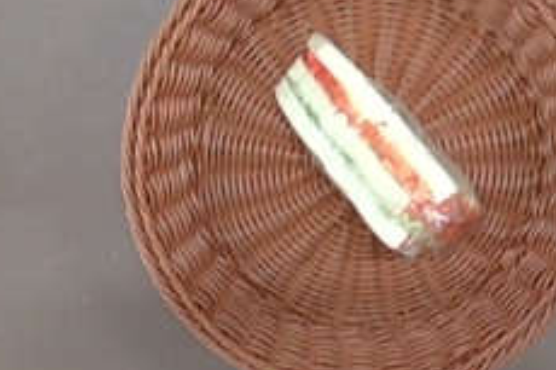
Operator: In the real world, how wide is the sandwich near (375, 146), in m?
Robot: roughly 0.057 m
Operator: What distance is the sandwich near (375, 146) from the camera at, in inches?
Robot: roughly 19.7 in
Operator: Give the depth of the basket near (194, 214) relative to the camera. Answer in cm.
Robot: roughly 59.7 cm
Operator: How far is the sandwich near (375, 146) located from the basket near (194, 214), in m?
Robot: roughly 0.149 m
